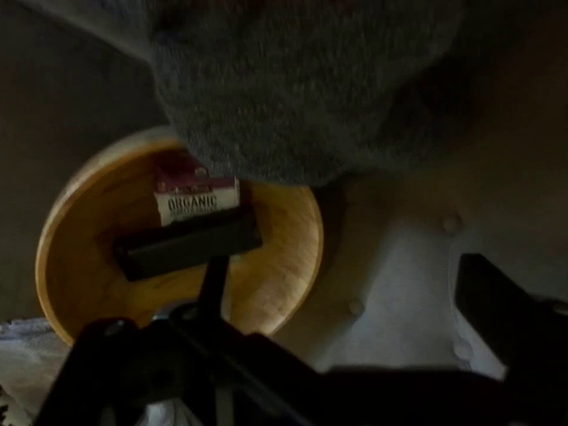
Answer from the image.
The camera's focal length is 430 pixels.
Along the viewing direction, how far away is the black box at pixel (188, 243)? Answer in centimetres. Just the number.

47.9

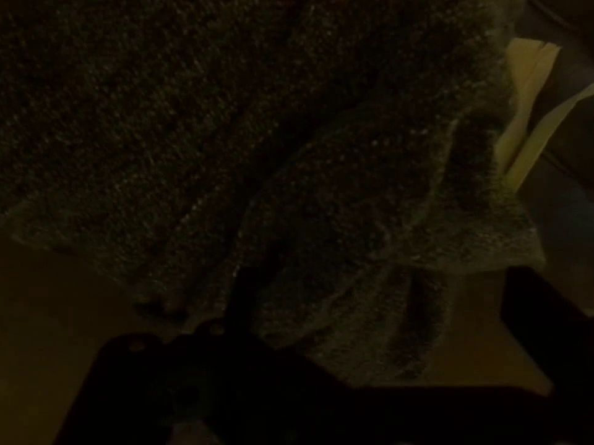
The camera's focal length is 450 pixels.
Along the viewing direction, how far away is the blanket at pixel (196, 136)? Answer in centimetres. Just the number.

20.6

